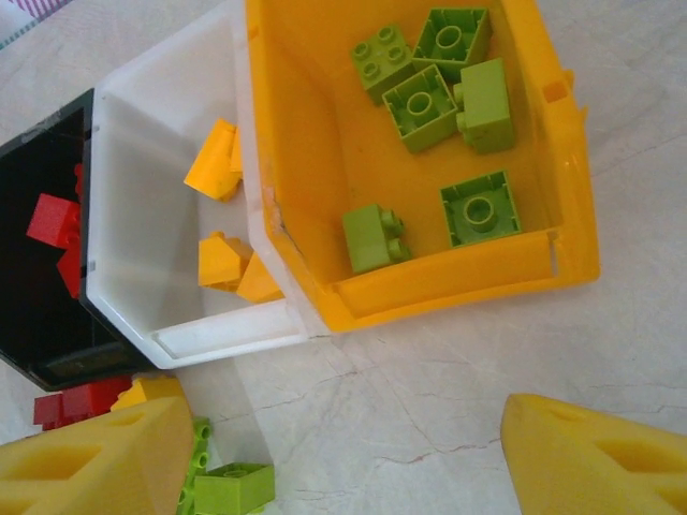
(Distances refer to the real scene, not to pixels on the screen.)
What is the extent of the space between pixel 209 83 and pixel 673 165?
251 millimetres

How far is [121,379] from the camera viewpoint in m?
0.296

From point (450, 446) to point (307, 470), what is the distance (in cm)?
8.3

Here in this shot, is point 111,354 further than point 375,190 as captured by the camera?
Yes

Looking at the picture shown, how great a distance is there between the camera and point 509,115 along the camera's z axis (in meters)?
0.187

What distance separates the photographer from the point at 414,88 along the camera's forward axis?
0.224m

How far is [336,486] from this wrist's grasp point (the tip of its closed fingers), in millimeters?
159

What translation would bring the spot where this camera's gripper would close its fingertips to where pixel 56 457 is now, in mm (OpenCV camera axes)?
(-49, -2, -22)

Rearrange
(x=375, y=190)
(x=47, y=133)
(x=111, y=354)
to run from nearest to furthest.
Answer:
(x=375, y=190) → (x=111, y=354) → (x=47, y=133)

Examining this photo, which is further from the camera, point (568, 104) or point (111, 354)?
point (111, 354)

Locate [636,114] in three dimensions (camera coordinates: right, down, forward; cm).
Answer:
(13.8, -6.7, 19.4)

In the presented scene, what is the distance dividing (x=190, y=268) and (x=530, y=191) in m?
0.213

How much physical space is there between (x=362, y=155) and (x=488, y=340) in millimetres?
127

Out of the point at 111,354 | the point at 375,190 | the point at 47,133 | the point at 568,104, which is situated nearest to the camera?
the point at 568,104

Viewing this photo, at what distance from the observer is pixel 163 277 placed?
10.35 inches

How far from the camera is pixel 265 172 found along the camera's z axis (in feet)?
0.604

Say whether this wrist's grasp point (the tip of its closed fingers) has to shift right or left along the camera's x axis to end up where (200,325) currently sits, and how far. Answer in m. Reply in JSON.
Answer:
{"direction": "left", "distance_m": 0.076}

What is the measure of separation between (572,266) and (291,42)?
7.07 inches

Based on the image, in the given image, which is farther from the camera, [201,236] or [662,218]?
[201,236]

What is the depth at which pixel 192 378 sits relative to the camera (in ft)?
0.941

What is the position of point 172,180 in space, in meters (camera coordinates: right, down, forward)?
(-0.113, -0.053, 0.285)

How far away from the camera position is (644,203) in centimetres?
18.6

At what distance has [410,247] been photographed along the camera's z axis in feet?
0.747

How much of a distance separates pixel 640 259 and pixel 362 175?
0.474 ft

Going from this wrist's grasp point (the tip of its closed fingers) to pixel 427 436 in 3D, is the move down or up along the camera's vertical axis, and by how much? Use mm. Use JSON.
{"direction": "down", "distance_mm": 53}

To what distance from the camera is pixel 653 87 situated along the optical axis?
0.193 metres

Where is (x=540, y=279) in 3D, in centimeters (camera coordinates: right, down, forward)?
(8.1, 0.8, 16.8)
